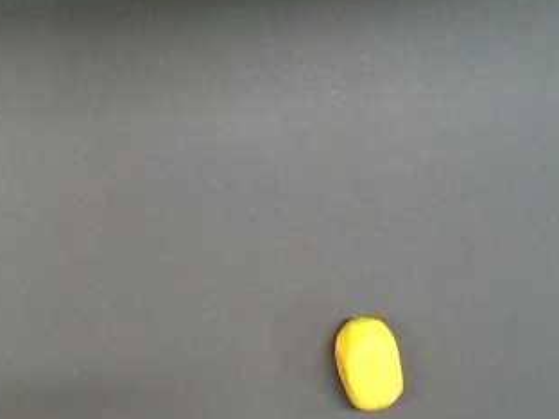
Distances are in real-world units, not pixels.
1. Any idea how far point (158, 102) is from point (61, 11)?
Roughly 11.1 cm
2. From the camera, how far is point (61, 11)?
Roughly 57.1 cm
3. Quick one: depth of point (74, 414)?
Roughly 58.6 cm
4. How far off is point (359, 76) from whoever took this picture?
Roughly 60.4 cm
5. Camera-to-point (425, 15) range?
Roughly 60.8 cm
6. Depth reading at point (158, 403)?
Roughly 59.5 cm
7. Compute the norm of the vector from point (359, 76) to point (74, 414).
Roughly 38.4 cm
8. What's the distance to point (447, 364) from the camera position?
Roughly 62.5 cm
